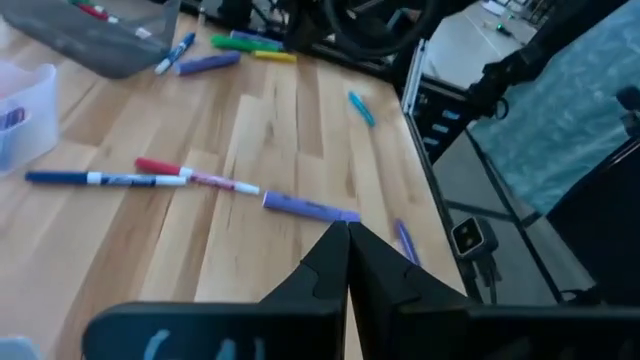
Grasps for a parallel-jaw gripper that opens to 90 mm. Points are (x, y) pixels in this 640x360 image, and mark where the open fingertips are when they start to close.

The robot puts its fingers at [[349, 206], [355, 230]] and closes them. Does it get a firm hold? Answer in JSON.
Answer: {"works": false, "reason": "off_balance"}

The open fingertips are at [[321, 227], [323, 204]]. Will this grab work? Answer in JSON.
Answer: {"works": true}

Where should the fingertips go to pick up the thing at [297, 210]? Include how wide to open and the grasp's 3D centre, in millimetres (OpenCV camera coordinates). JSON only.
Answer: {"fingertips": [[290, 226], [301, 195]], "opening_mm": 51, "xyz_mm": [-31, 32, 387]}

